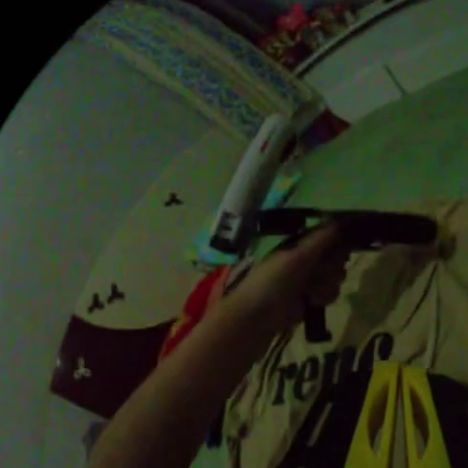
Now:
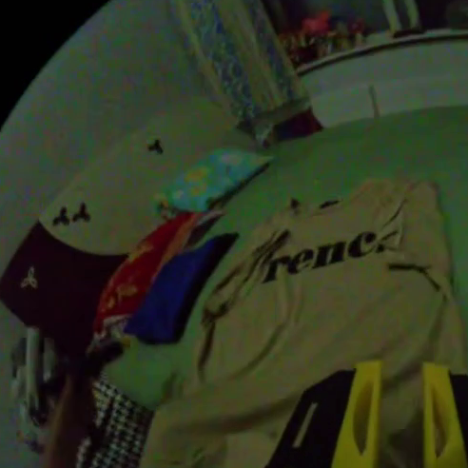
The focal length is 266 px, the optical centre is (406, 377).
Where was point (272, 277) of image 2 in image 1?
[282, 398]
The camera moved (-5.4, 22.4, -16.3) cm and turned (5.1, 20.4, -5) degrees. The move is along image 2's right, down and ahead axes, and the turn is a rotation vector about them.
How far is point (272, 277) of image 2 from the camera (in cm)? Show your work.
Match in image 1: (282, 398)
Lens distortion: too large to triangulate
Depth by eye ≈ 44.0 cm
